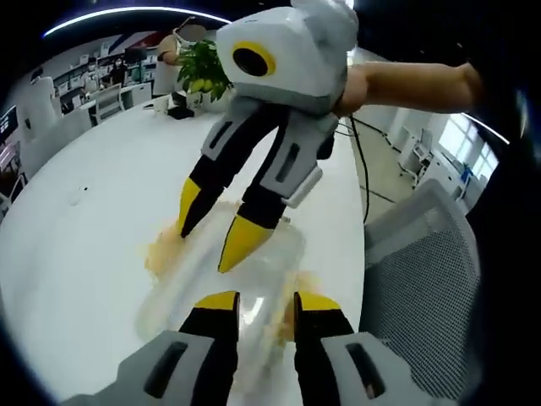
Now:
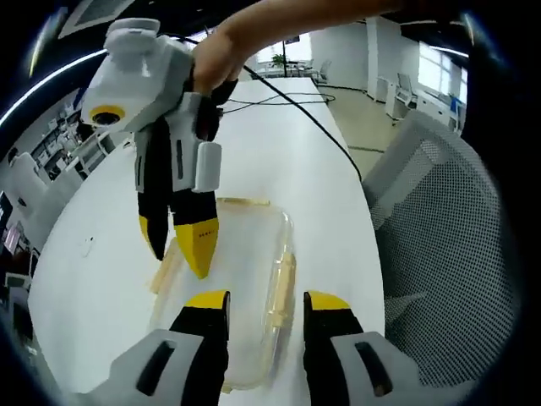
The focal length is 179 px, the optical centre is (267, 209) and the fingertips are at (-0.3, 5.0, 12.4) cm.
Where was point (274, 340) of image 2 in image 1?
[269, 346]
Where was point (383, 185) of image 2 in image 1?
[382, 235]
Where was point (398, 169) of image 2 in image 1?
[400, 226]
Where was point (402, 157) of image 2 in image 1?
[409, 217]
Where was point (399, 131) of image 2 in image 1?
[414, 193]
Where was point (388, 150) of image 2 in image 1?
[398, 205]
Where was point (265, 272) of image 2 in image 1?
[272, 284]
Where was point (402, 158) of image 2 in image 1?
[408, 218]
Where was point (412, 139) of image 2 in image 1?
[424, 205]
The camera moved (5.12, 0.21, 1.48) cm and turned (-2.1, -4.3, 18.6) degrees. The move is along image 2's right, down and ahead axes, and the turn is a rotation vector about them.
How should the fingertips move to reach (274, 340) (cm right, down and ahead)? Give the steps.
Match in image 1: (269, 346)
Lens distortion: too large to triangulate
Estimated depth ≈ 14.9 cm
Right of the camera ≈ 0.7 cm
Down from the camera ≈ 13.5 cm
From the fingertips = (right, down, depth) - fingertips = (0.7, 13.5, 14.9) - (-0.3, 5.0, 12.4) = (1.0, 8.5, 2.5) cm
Is that point where the fingertips would close? no
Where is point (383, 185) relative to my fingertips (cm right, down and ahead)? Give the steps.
Match in image 1: (382, 235)
Lens distortion: too large to triangulate
Estimated depth ≈ 25.6 cm
Right of the camera ≈ 19.7 cm
Down from the camera ≈ -4.0 cm
From the fingertips = (right, down, depth) - fingertips = (19.7, -4.0, 25.6) - (-0.3, 5.0, 12.4) = (20.0, -9.0, 13.2) cm
Is that point where the fingertips would close? no
